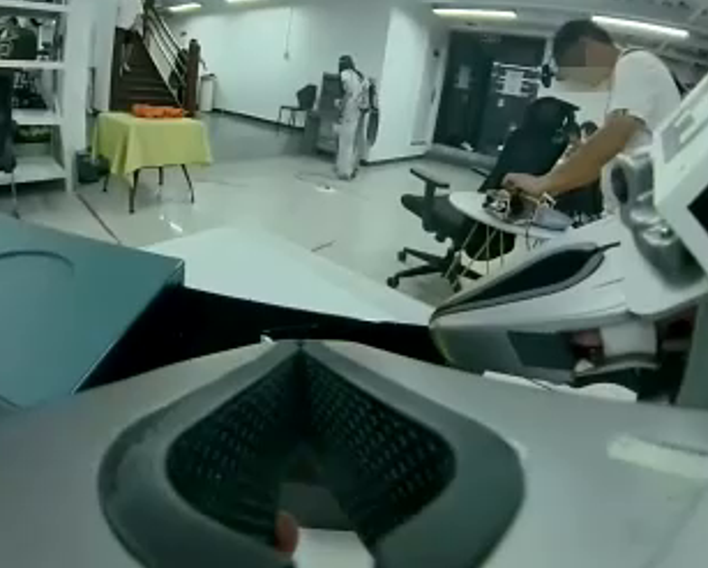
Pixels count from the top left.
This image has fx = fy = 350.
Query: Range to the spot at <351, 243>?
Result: I'd estimate 250.8 centimetres.
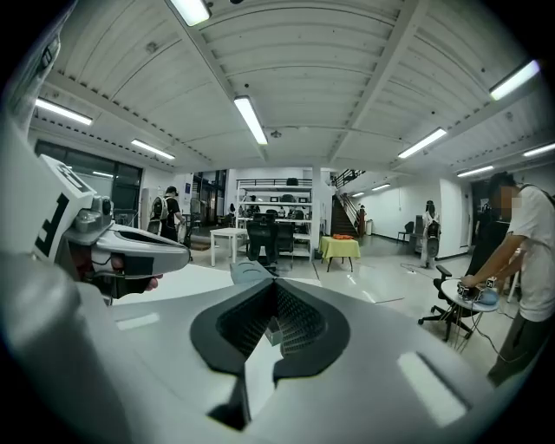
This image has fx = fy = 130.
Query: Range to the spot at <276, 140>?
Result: I'd estimate 284.7 centimetres.
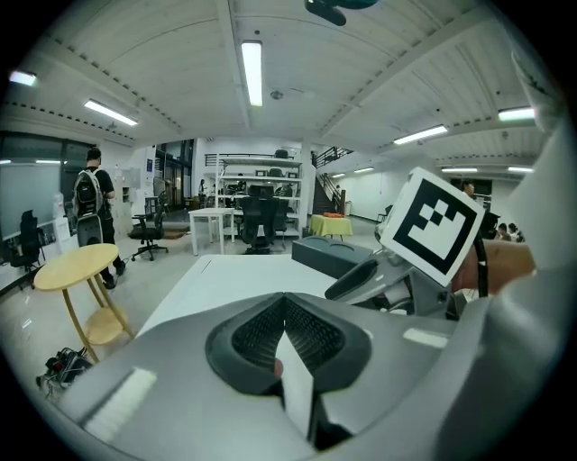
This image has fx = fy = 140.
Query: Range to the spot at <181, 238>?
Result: I'd estimate 281.7 centimetres.
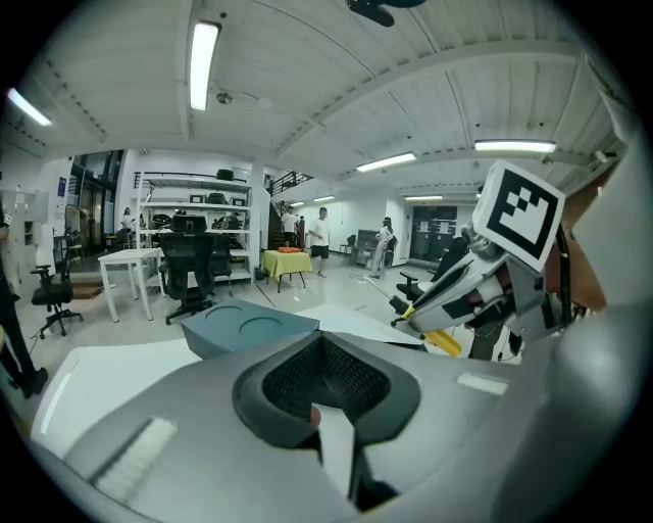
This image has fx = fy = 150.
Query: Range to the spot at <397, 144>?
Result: I'd estimate 238.6 centimetres.
